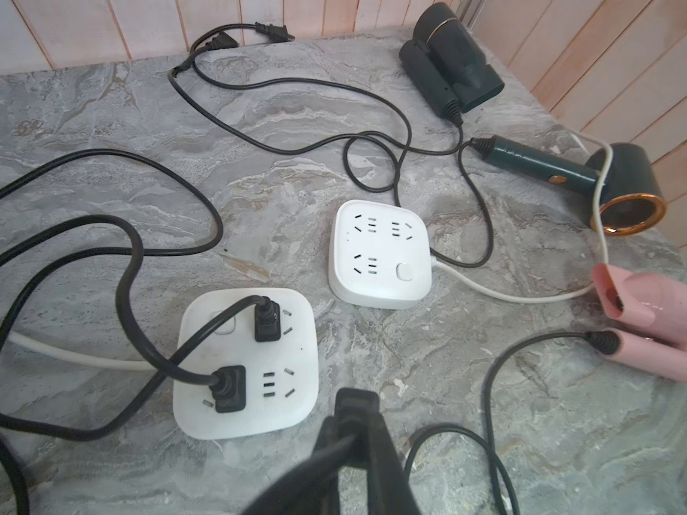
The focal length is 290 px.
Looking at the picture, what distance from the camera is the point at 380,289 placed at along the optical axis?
251mm

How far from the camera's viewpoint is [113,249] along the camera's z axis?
0.24m

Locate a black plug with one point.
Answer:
[355,402]

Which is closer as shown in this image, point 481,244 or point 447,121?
point 481,244

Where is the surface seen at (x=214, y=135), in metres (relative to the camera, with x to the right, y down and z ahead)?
(-0.137, -0.122, 0.317)

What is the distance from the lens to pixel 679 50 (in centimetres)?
40.8

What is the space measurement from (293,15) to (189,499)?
0.54m

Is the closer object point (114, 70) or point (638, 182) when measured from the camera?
point (114, 70)

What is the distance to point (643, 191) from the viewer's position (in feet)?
1.14

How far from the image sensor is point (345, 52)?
43.3 centimetres

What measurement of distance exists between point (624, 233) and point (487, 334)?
28.2cm

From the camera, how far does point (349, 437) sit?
8.4 centimetres

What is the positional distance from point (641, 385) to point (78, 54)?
0.72 metres

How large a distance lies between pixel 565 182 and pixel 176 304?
0.48 m

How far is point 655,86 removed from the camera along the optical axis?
1.437ft

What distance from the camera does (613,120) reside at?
19.35 inches

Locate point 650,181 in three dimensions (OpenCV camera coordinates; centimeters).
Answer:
(38.9, -9.0, 35.3)

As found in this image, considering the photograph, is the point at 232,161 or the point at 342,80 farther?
the point at 342,80
